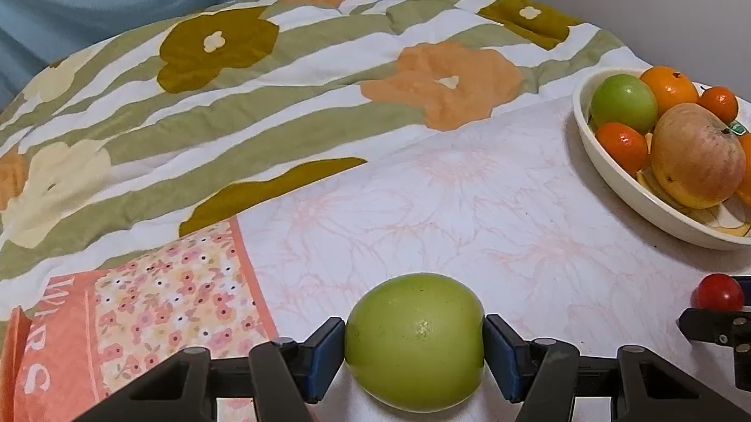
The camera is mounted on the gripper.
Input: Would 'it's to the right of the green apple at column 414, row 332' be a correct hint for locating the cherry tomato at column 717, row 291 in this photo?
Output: yes
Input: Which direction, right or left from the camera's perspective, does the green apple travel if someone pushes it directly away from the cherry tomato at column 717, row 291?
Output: left
